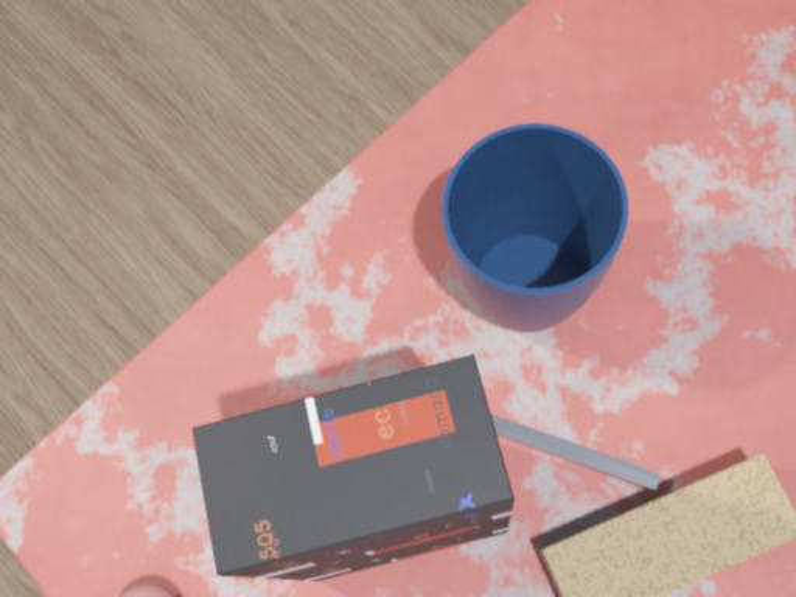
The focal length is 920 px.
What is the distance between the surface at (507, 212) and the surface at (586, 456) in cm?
15.8

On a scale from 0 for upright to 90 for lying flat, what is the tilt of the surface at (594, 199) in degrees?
4

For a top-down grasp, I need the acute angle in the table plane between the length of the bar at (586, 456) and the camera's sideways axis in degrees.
21

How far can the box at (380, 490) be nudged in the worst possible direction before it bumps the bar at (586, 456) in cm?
0.4

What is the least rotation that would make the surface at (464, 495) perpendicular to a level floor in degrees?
90

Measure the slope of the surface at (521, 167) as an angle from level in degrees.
86

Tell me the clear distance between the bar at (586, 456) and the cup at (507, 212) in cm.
5.3

